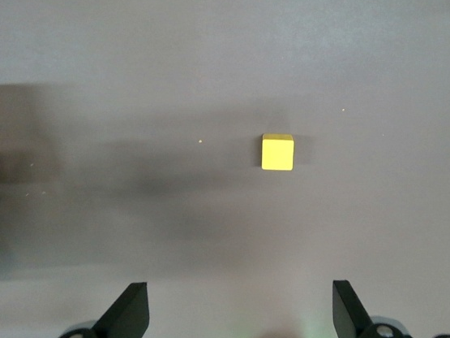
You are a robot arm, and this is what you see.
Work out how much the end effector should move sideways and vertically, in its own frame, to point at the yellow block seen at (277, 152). 4.0 centimetres to the right, 5.3 centimetres up
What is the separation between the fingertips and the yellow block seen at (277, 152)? 34.7 centimetres
